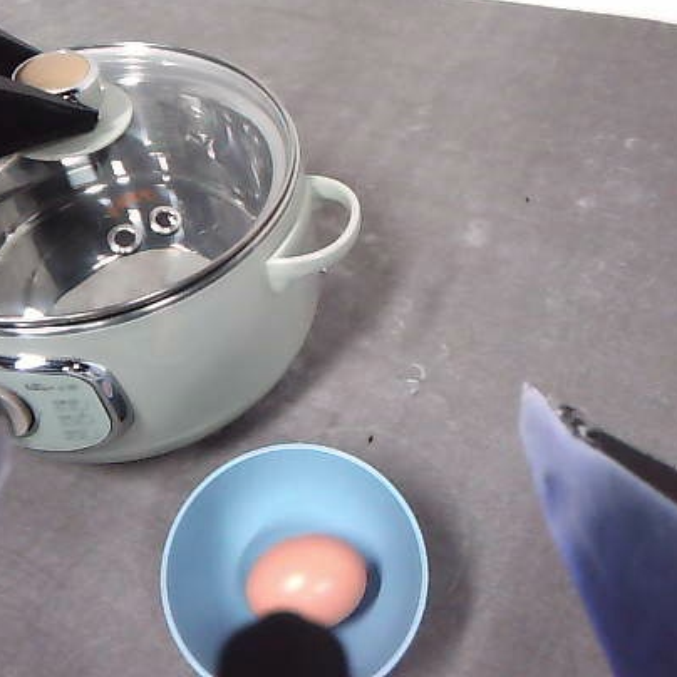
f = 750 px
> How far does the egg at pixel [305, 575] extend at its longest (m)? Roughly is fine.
about 0.05 metres
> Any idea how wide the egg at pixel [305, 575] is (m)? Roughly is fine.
about 0.04 metres
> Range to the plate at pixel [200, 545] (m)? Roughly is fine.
about 0.37 metres
